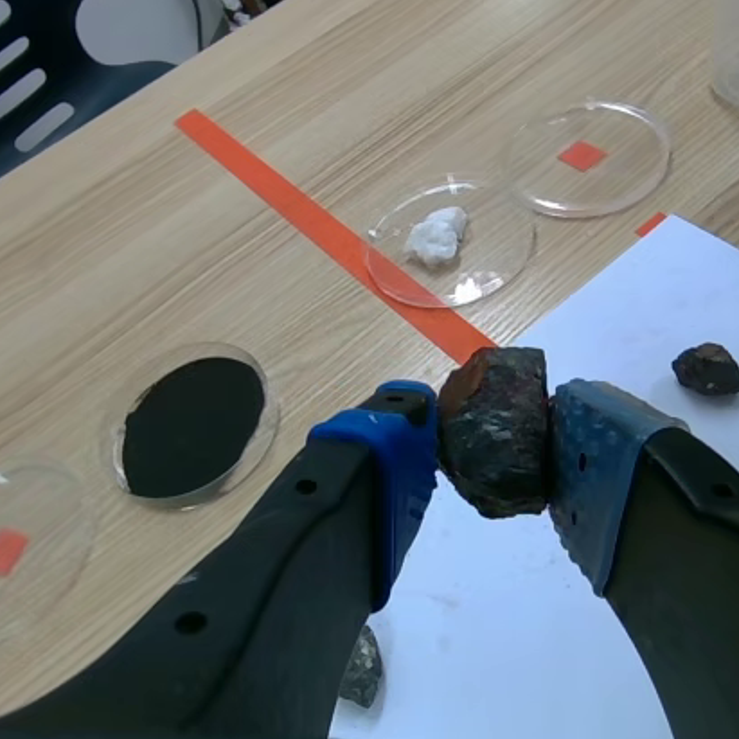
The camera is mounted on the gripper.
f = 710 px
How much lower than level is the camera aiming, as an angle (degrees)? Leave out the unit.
50
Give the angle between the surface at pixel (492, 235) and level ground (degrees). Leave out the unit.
0
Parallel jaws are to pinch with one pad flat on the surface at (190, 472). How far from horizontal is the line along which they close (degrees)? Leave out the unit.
88
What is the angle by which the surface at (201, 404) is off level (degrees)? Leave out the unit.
3
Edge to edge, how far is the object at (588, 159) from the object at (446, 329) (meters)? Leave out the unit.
0.075
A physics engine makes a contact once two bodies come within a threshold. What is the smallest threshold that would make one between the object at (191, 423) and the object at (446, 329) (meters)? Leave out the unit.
0.067
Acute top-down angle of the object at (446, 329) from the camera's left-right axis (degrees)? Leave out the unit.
54
